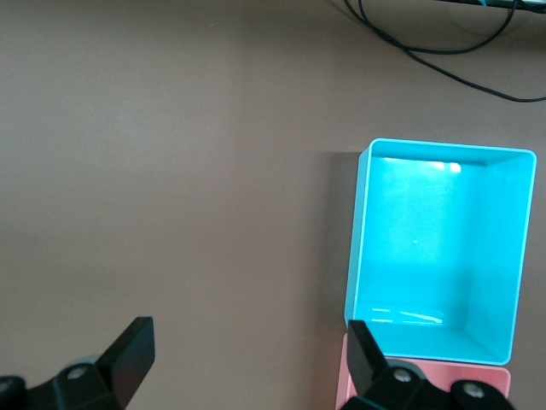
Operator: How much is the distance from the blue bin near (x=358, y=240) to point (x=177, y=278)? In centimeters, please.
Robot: 32.5 centimeters
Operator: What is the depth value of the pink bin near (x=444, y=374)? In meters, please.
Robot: 0.590 meters
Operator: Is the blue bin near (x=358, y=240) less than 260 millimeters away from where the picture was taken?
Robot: No
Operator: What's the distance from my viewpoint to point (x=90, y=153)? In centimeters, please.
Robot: 57.8 centimeters
